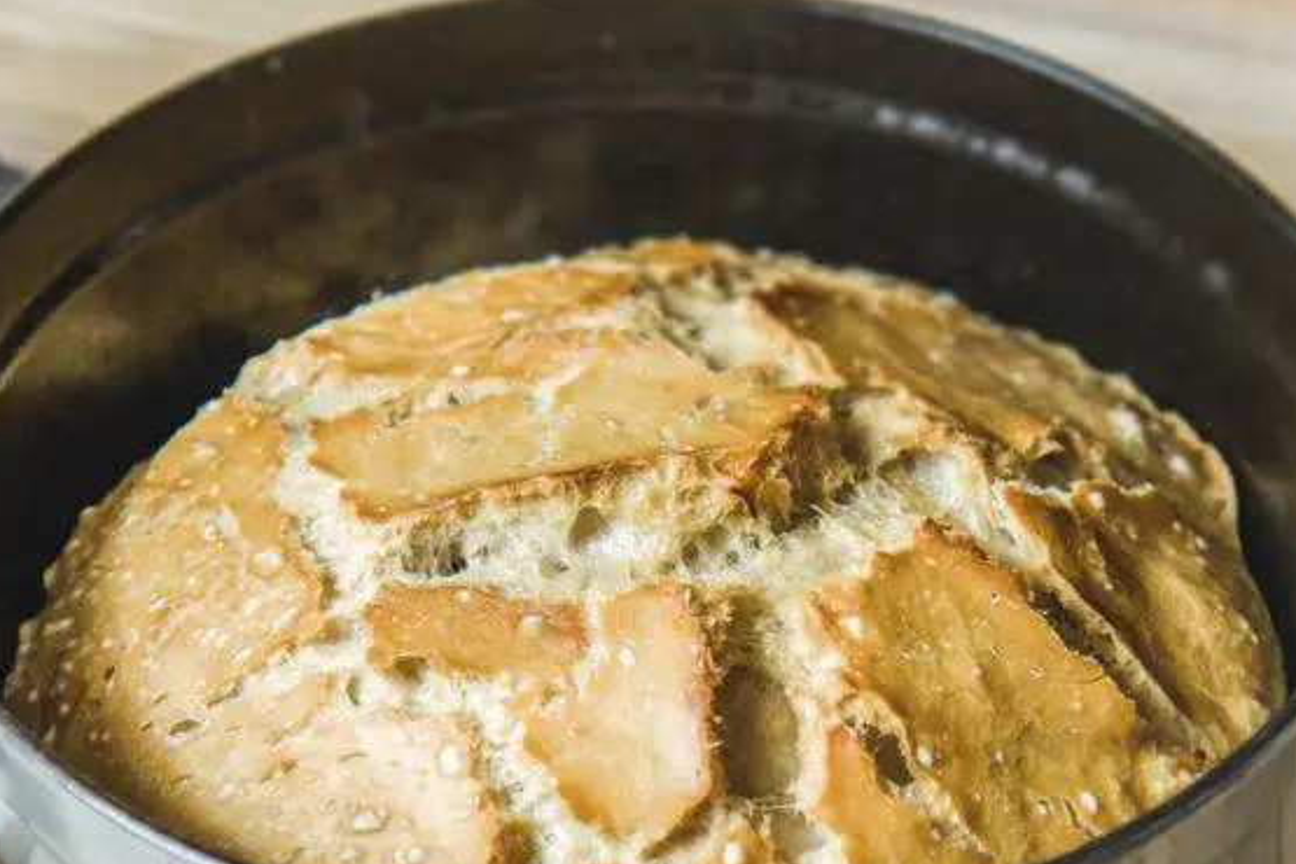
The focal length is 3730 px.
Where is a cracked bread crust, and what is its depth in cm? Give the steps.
Pixel: (657, 603)
Endpoints: (26, 633), (1250, 584)
Size in the image = √((1250 - 26)² + (633 - 584)²) = 1225 px
Actual size ≈ 20.5 cm
Distance = focal length · actual size / size in the image = 3730 · 20.5 / 1225 = 62.4 cm
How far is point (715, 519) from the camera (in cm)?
61.8
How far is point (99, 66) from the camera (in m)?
0.904
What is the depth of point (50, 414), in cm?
69.6
